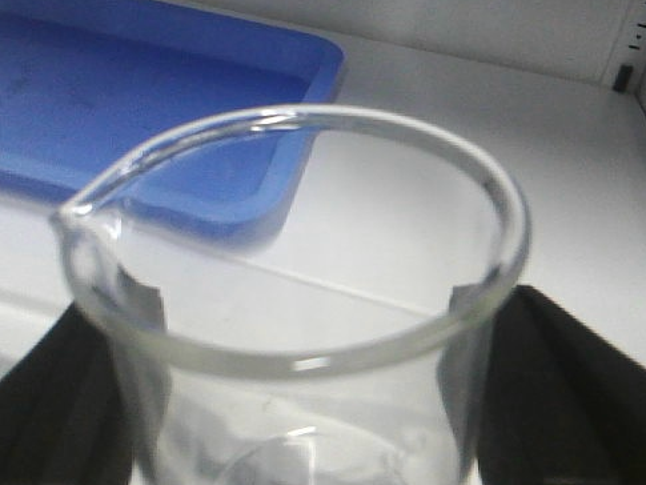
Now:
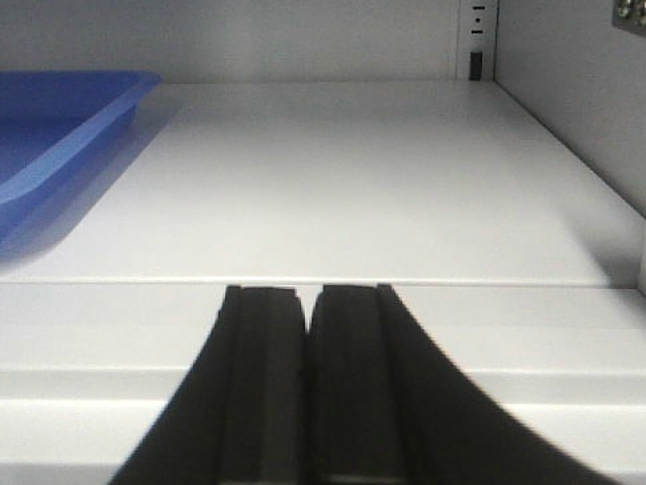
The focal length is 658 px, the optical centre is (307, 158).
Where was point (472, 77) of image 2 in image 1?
[616, 87]
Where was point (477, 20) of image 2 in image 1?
[637, 37]
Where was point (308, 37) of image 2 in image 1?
[469, 16]
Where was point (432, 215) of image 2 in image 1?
[570, 271]
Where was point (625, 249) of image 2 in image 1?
out of view
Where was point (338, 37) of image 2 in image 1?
[498, 22]
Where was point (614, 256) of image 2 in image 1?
out of view
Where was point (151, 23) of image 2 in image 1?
out of view
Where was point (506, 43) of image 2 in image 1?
out of view
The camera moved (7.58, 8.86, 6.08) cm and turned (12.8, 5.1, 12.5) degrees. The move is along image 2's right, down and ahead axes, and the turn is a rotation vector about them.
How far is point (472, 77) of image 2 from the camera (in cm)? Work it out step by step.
Match in image 1: (616, 87)
Lens distortion: small
With the camera's turn undone = (616, 87) rotated by (-12.8, -5.1, -12.5) degrees = (539, 177)
Shift in y = 177 - 77 = 100 px
Pixels from centre = 177 - 158 = 19 px
Depth = (focal length * move down - pixels from centre * move ahead) / shift = (658 * 8.86 - 19 * 6.08) / 100 = (5829.88 - 115.52) / 100 = 5714.36 / 100 = 57.1 cm
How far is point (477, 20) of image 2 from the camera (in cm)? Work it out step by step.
Match in image 1: (637, 37)
Lens distortion: small
With the camera's turn undone = (637, 37) rotated by (-12.8, -5.1, -12.5) degrees = (544, 128)
Shift in y = 128 - 20 = 108 px
Pixels from centre = 128 - 158 = -30 px
Depth = (focal length * move down - pixels from centre * move ahead) / shift = (658 * 8.86 - (-30) * 6.08) / 108 = (5829.88 - (-182.4)) / 108 = 6012.28 / 108 = 55.7 cm
